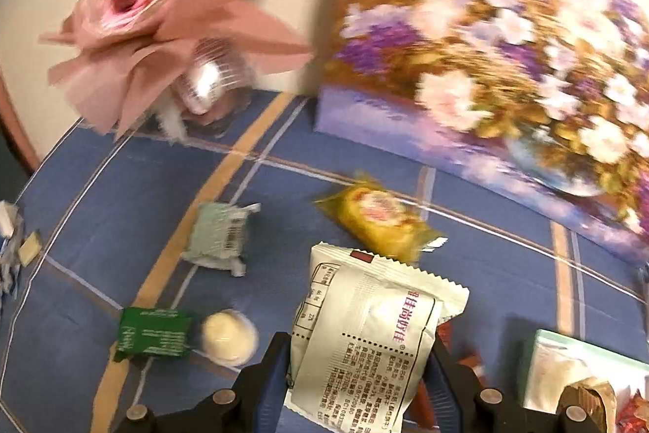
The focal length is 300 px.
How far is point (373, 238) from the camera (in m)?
0.273
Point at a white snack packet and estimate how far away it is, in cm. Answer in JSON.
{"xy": [370, 343], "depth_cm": 10.2}
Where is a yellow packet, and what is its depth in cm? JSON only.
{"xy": [383, 220], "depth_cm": 26.9}
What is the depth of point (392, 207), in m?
0.274
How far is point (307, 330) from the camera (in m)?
0.105
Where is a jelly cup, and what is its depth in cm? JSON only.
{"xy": [229, 337], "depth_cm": 21.1}
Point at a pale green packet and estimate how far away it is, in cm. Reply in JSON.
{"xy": [218, 239], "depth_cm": 25.5}
